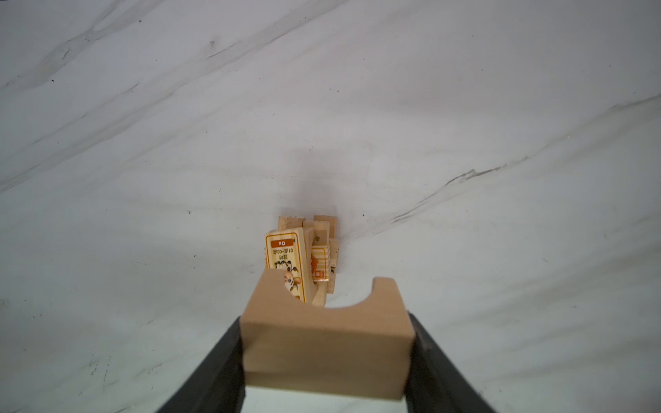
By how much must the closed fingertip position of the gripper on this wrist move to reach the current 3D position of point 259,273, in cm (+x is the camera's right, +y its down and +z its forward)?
(-7.5, 3.6, 18.3)

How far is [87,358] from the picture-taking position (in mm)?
320

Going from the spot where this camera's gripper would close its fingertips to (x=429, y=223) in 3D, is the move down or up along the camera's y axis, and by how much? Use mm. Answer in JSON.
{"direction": "up", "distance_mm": 23}

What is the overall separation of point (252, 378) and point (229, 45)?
1.079 feet

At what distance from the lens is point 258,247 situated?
0.913 feet

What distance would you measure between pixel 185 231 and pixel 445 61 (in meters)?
0.36

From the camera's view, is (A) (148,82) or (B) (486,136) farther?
(A) (148,82)

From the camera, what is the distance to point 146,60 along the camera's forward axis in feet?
1.02

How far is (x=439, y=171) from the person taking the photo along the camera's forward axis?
0.798 ft

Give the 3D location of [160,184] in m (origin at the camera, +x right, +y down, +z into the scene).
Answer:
(-0.214, -0.014, 0.305)

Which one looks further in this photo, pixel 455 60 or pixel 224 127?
pixel 224 127

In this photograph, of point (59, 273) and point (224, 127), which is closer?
point (224, 127)

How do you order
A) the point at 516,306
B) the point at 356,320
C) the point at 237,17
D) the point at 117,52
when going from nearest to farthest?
the point at 356,320 → the point at 516,306 → the point at 237,17 → the point at 117,52

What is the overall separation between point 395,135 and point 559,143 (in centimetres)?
15.5

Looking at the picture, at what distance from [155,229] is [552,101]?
47.0 cm

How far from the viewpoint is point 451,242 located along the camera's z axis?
0.788ft

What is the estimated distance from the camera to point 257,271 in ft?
0.91

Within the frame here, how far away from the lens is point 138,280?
1.011 ft

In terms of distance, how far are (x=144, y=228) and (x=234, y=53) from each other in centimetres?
24.3

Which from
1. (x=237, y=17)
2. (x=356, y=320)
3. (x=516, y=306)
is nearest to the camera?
(x=356, y=320)

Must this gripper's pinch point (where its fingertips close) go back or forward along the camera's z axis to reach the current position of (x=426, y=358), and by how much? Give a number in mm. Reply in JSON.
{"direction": "back", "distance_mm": 24}

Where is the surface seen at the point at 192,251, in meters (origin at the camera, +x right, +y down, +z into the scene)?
(-0.165, 0.066, 0.294)

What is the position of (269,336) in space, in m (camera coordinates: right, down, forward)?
(-0.018, 0.044, 0.078)

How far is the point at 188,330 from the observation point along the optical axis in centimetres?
29.3

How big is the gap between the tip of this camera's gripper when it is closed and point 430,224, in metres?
0.19

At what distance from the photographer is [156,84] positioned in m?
0.31

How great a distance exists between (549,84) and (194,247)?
42.4cm
